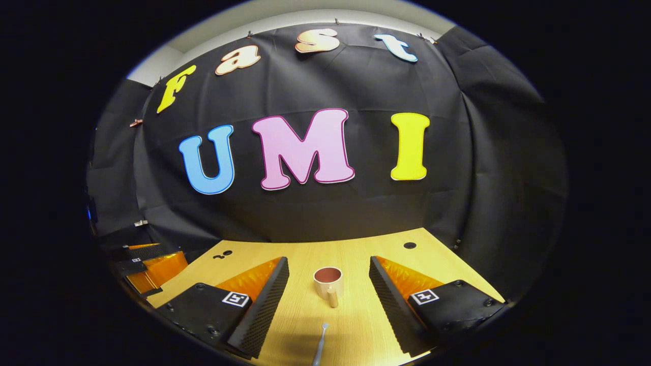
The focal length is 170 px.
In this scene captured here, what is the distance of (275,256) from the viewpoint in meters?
0.628

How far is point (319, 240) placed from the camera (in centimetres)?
72.9

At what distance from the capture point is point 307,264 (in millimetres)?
557

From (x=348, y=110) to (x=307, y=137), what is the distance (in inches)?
7.79

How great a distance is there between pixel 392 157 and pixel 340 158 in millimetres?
212

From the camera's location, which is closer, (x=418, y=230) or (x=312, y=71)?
(x=312, y=71)

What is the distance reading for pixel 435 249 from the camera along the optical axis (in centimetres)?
47.9

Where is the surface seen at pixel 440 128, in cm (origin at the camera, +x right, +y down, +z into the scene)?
(52.1, -30.1, 56.5)

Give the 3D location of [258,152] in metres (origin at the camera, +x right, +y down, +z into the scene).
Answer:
(-0.262, -0.154, 0.585)

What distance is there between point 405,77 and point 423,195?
2.056 ft

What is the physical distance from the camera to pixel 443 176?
621 millimetres

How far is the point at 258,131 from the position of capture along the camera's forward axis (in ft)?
1.834

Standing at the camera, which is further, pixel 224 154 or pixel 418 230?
pixel 418 230

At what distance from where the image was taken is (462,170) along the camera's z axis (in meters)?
0.612

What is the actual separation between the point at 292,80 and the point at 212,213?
0.786 m

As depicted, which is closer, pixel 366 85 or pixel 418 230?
pixel 366 85

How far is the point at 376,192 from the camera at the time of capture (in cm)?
64.5

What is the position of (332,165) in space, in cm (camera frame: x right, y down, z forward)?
(2.5, -9.1, 60.7)

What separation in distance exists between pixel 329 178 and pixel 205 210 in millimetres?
651

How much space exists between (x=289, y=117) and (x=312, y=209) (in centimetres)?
42.8

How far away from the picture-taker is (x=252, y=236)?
2.464 ft
